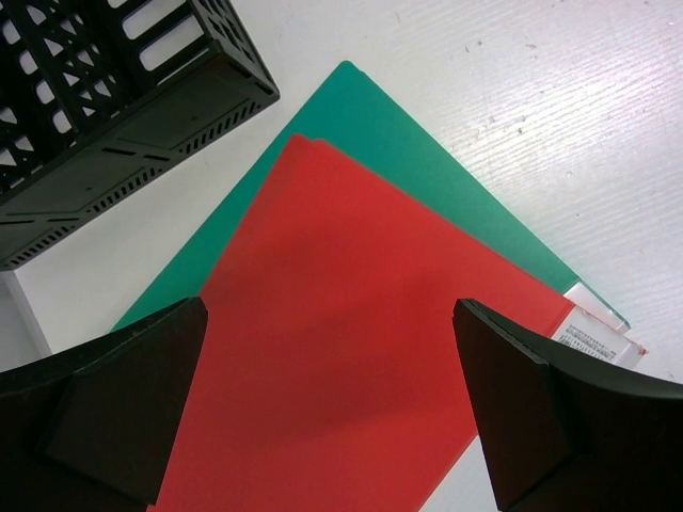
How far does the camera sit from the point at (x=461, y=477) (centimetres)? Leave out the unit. 25.3
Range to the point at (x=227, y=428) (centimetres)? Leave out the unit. 29.2
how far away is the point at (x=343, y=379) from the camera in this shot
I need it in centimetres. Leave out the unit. 27.1
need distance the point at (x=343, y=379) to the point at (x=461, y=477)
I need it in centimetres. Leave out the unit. 9.3
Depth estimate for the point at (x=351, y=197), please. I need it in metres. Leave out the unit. 0.268
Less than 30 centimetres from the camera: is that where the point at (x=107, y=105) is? Yes
